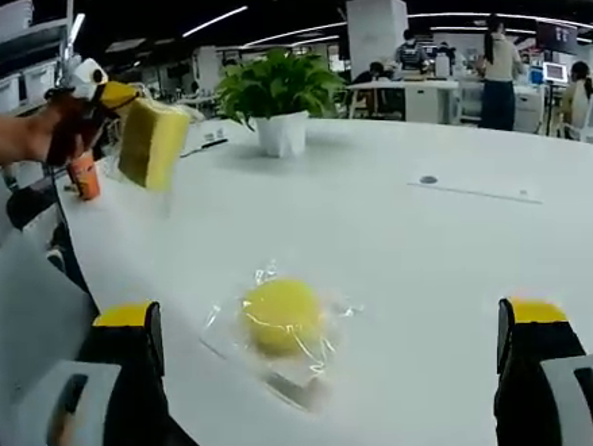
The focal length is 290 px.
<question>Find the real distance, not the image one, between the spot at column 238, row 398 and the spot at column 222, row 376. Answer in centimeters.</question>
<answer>3.2 centimeters.</answer>
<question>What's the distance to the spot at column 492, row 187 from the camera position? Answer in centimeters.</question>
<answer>48.3 centimeters.</answer>
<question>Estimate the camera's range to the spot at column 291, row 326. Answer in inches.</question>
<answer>10.1 inches.</answer>
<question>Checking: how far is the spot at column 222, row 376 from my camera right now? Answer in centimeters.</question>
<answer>25.1 centimeters.</answer>
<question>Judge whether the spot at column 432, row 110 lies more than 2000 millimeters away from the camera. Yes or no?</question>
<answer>Yes.</answer>
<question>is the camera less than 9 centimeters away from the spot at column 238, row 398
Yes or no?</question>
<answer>No.</answer>
